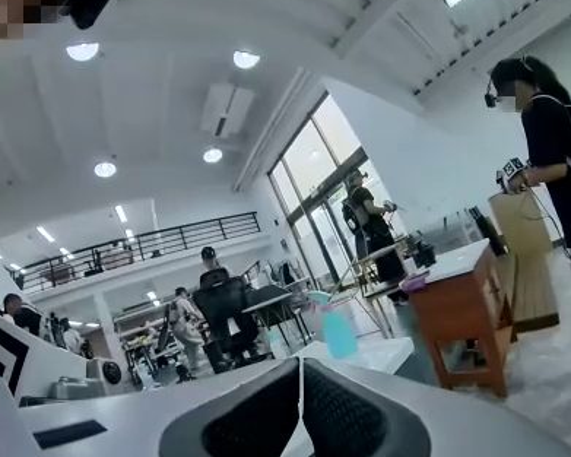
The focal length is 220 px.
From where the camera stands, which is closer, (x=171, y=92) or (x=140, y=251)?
(x=171, y=92)

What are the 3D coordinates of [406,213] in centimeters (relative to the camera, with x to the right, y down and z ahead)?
(205.0, -28.4, 345.1)

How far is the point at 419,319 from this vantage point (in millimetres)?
1010

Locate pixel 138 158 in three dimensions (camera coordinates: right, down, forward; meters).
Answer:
(-4.437, -2.181, 6.030)

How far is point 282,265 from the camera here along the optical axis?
6474 millimetres

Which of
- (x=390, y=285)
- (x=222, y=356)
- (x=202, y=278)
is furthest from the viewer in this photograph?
(x=202, y=278)

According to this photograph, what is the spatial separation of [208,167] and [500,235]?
7.964 meters

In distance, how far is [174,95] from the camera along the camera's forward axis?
4.750 metres

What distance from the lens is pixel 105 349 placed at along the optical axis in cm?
419.1

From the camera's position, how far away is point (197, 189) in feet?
24.365

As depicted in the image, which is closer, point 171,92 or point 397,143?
point 397,143

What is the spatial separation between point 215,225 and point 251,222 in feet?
4.257

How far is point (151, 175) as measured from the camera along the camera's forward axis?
657.8cm

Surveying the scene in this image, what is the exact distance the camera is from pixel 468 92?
7.614ft

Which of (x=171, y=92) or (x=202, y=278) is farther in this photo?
(x=171, y=92)

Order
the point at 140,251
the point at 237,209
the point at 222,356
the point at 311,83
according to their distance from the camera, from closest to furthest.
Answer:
the point at 222,356 < the point at 311,83 < the point at 140,251 < the point at 237,209

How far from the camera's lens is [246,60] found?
12.469 ft

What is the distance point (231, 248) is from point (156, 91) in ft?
15.531

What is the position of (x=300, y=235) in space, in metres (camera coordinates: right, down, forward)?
(0.435, 0.215, 6.610)

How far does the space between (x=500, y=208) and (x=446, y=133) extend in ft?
4.370

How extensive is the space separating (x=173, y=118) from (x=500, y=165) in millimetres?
6900

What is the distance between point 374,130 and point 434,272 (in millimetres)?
3493

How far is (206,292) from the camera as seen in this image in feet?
6.519
